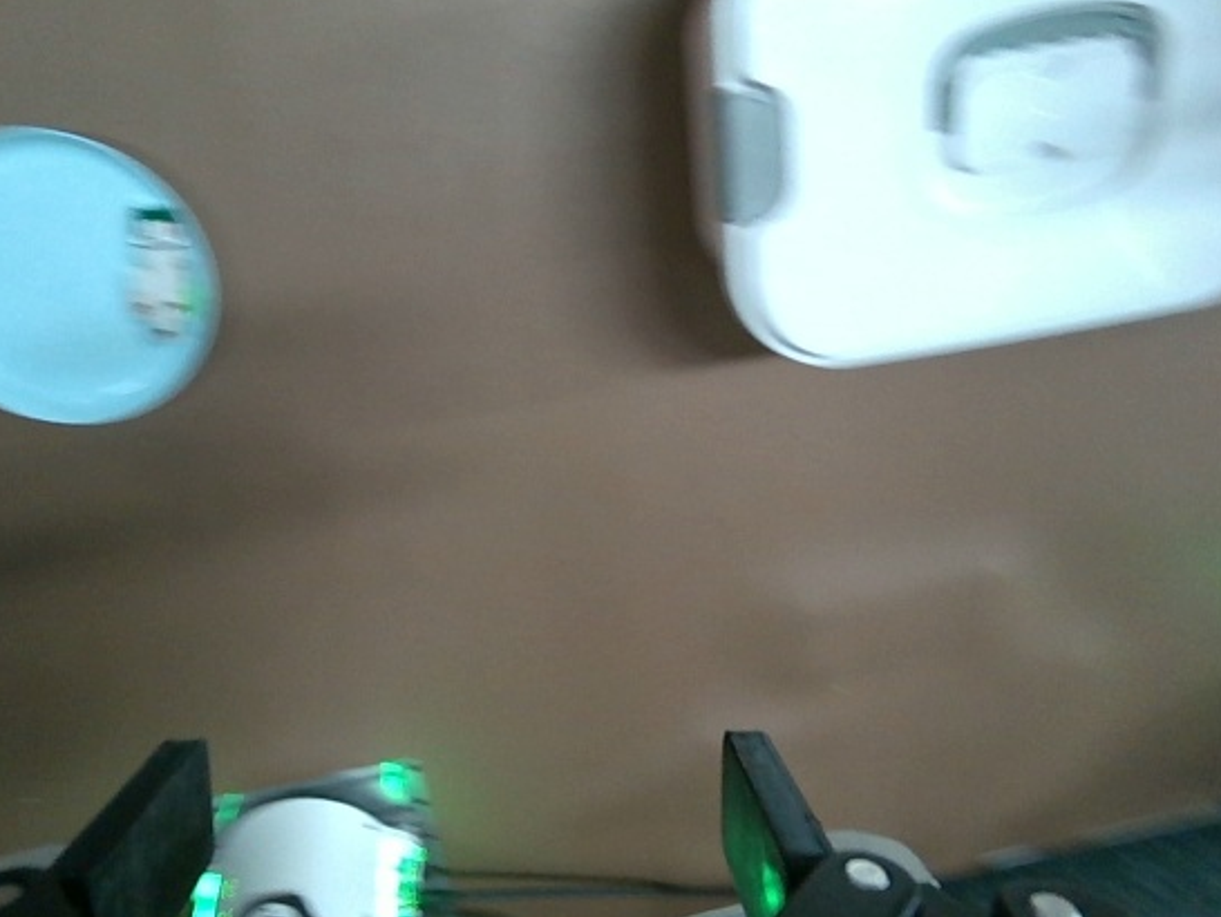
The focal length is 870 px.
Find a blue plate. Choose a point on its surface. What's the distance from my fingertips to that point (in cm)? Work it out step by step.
Where the fingertips would meet: at (472, 755), depth ≈ 16.4 cm
Blue plate: at (50, 273), depth ≈ 54.7 cm
Ahead = object depth − fingertip depth = 54.7 − 16.4 = 38.3 cm
Right of the fingertips ≈ -29.2 cm
Down from the fingertips ≈ -16.0 cm
Distance = √(ahead² + right² + down²) = √(38.3² + (-29.2)² + (-16.0)²) = 50.7 cm
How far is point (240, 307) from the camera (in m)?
0.57
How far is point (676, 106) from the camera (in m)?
0.56
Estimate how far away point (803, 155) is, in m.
0.43
